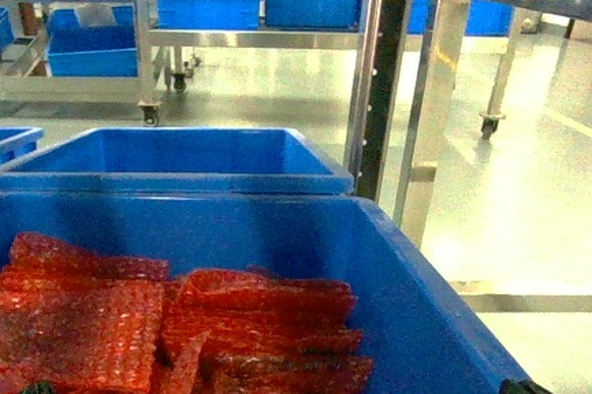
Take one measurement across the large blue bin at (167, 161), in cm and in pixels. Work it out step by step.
Real span ≈ 34.6 cm
Opposite edges: (15, 161), (331, 161)
Span in the image = 331 − 15 = 316 px
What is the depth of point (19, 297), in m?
0.432
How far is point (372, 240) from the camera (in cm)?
41.4
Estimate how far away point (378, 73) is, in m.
0.705
